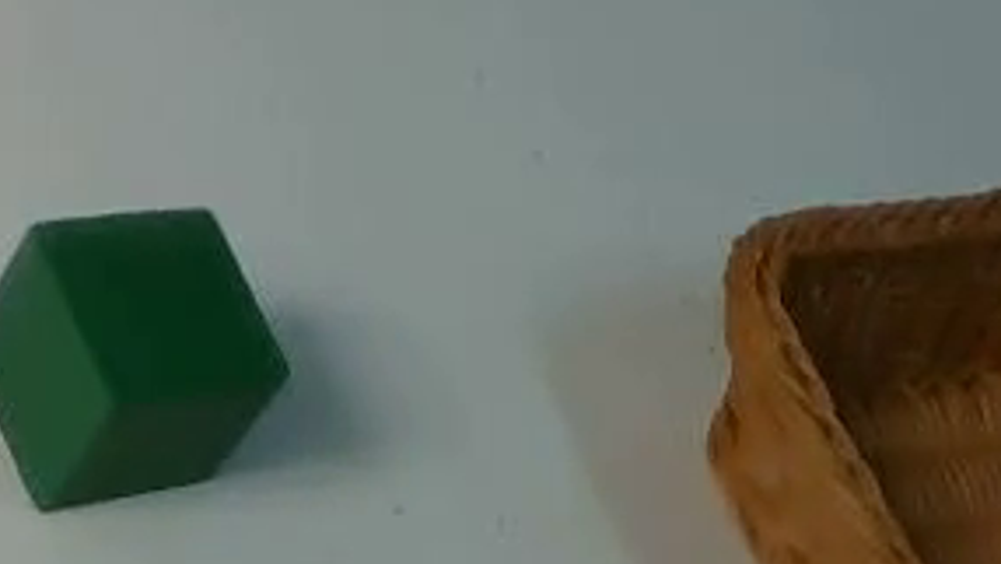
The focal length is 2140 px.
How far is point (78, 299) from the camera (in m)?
0.491
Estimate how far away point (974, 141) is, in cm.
81.5
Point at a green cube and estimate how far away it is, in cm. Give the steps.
Pixel: (127, 355)
Edges: (66, 222), (181, 481)
Size in the image = √((181 − 66)² + (481 − 222)²) = 283 px
Actual size ≈ 6.9 cm
Distance from the camera = focal length × actual size ÷ size in the image = 2140 × 6.9 ÷ 283 = 52.2 cm
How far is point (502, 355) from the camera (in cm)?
62.4
